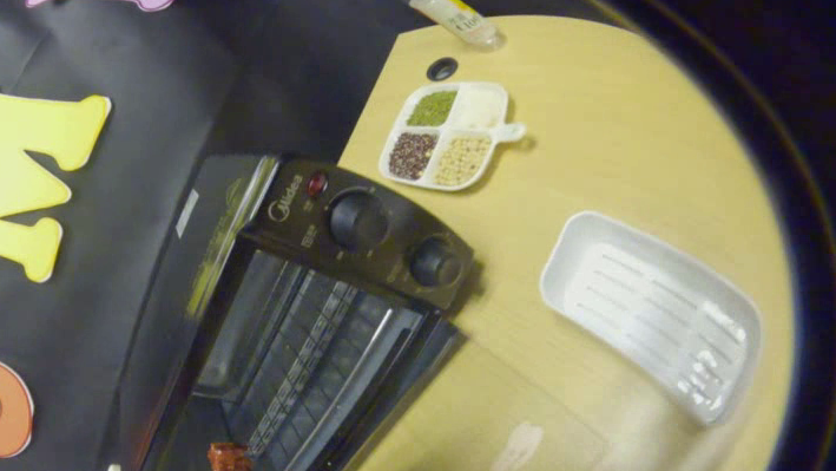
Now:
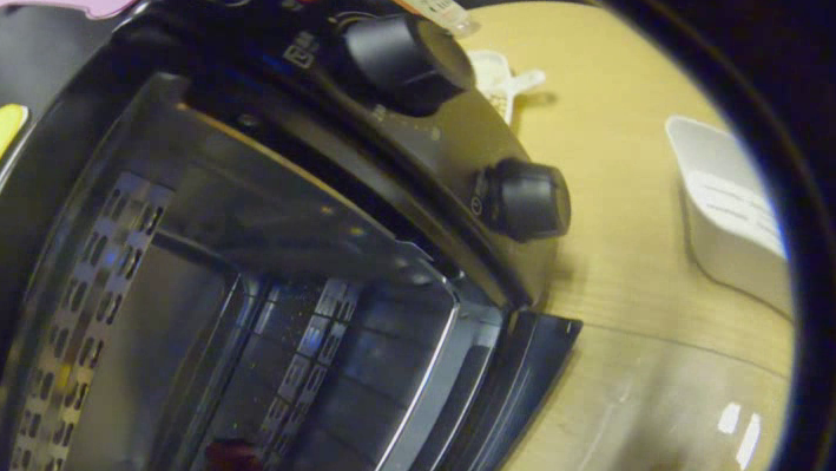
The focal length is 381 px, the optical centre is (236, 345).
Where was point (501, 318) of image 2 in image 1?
[421, 316]
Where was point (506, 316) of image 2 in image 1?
[424, 316]
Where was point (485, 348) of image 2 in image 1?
[409, 330]
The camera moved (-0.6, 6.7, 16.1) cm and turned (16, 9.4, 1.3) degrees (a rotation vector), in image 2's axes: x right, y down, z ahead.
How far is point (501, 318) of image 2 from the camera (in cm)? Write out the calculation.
Match in image 1: (421, 316)
Lens distortion: too large to triangulate
Depth by eye ≈ 12.6 cm
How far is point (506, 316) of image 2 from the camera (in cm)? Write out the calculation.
Match in image 1: (424, 316)
Lens distortion: too large to triangulate
Depth by eye ≈ 12.5 cm
